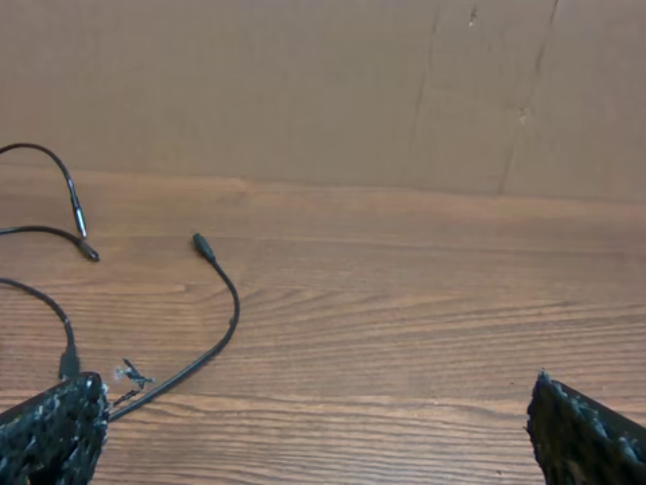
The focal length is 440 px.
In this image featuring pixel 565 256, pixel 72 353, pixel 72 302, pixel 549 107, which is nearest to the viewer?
pixel 72 353

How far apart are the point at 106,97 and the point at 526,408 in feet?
1.90

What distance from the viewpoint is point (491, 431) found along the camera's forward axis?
0.940 ft

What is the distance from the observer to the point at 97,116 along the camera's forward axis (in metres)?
0.57

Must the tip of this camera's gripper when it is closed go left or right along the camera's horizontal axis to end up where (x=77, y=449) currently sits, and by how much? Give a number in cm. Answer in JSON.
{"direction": "left", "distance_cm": 4.7}

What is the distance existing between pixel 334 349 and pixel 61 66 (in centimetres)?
49.3

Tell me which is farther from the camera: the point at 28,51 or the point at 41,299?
the point at 28,51

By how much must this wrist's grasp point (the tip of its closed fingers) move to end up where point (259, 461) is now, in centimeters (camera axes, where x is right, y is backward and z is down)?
(-3.7, -16.1, 9.5)

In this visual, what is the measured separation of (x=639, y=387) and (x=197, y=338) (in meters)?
0.34

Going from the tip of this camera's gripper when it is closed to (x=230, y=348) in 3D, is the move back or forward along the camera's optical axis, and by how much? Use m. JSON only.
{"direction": "forward", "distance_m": 0.239}

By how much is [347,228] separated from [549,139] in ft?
1.08

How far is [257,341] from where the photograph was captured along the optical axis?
13.51 inches

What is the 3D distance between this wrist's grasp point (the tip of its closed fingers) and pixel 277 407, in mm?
211

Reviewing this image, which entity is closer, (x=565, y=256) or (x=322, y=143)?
(x=565, y=256)

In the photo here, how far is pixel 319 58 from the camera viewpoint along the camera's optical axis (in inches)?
21.55

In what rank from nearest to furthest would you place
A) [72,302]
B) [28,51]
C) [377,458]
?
[377,458]
[72,302]
[28,51]

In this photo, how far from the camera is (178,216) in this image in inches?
20.01

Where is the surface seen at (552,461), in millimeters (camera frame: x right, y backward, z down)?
(46, -86, 44)

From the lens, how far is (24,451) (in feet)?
0.23

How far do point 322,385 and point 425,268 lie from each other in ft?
0.63

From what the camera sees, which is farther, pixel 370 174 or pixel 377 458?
pixel 370 174

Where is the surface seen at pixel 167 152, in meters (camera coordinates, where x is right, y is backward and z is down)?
(-0.213, -0.599, -0.123)

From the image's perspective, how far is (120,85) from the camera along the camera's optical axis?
55.4 cm

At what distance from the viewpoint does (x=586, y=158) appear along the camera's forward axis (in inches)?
24.59

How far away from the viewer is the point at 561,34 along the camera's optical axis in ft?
1.78

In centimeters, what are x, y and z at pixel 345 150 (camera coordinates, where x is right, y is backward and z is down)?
(3.1, -60.6, -12.8)

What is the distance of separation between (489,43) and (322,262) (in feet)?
1.17
